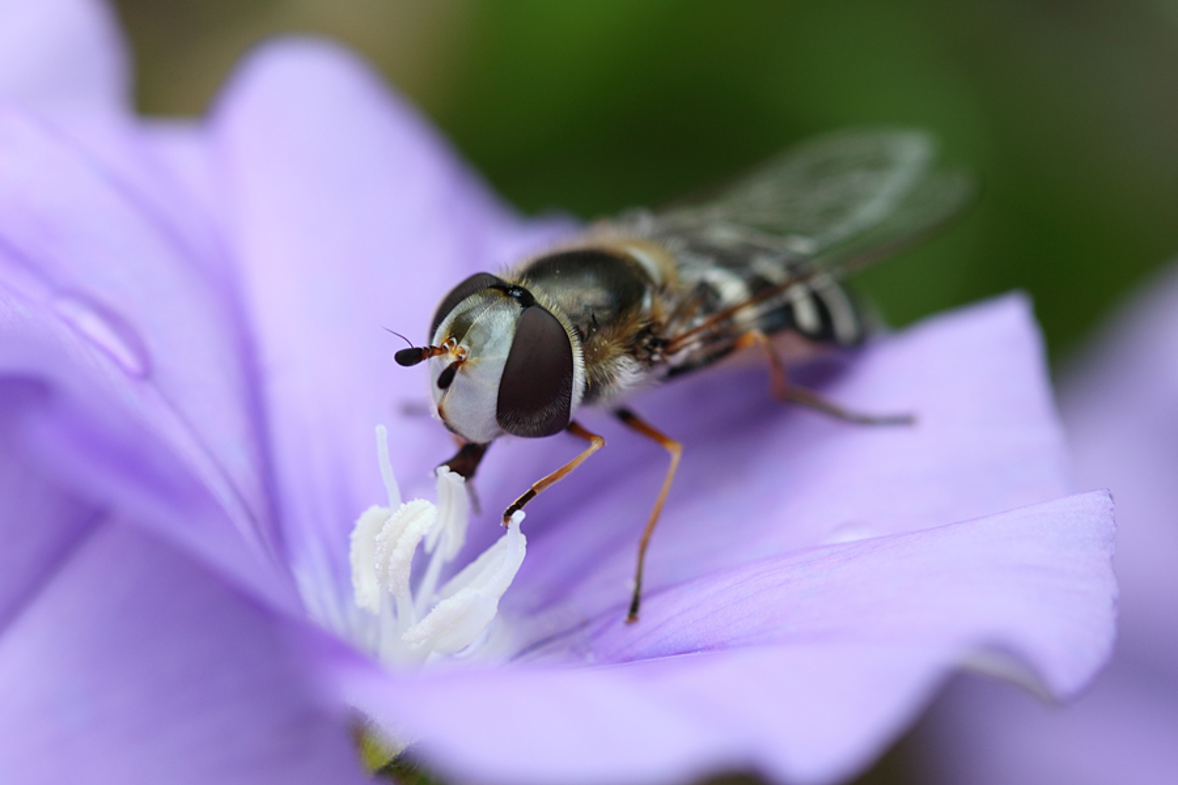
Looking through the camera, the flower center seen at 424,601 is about 3.7 cm away.
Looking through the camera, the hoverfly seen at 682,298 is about 3.7 cm away.
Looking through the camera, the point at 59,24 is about 4.4 cm away.
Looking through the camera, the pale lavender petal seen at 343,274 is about 4.1 cm away.
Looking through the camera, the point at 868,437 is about 3.9 cm away.
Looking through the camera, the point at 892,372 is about 4.0 cm away.
